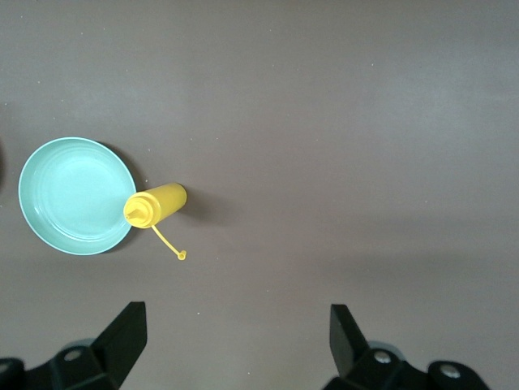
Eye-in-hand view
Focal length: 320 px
Operator: What is the fingertip distance to the yellow squeeze bottle?
a. 215.4 cm
b. 52.7 cm
c. 26.0 cm
d. 106.5 cm
Robot: c.
